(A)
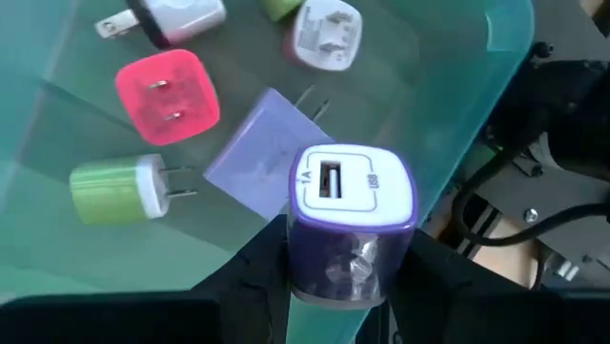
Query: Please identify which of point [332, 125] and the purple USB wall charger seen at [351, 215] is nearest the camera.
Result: purple USB wall charger seen at [351, 215]
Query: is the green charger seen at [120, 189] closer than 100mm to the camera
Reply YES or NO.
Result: NO
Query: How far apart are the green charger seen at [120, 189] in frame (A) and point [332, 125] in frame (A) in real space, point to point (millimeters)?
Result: 118
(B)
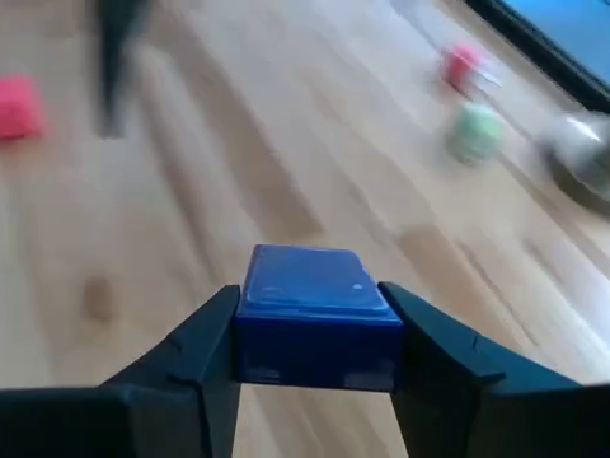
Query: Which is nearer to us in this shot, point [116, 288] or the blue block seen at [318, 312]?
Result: blue block seen at [318, 312]
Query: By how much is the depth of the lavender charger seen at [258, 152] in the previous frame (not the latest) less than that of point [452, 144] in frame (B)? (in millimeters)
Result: 211
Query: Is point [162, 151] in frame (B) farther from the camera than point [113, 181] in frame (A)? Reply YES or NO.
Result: YES
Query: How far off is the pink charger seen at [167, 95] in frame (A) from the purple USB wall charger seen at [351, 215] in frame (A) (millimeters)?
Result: 99
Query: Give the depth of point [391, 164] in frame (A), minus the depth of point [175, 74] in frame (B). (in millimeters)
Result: -281
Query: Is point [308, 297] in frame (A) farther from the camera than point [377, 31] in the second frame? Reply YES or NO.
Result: NO
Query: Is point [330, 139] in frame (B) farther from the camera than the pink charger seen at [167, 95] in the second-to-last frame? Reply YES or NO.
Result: YES
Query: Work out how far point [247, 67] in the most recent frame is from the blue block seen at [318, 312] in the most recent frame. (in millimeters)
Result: 341
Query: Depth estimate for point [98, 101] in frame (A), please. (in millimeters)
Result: 153
